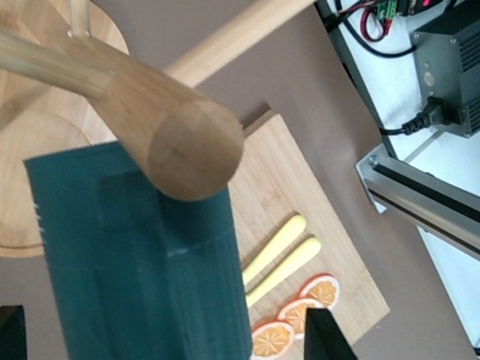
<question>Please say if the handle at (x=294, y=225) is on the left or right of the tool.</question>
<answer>right</answer>
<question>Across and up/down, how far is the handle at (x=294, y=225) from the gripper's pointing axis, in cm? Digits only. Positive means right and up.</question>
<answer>[11.1, -3.4]</answer>
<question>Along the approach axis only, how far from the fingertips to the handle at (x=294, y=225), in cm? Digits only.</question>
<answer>31.1</answer>
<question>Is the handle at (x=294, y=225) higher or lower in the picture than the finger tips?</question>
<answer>higher</answer>
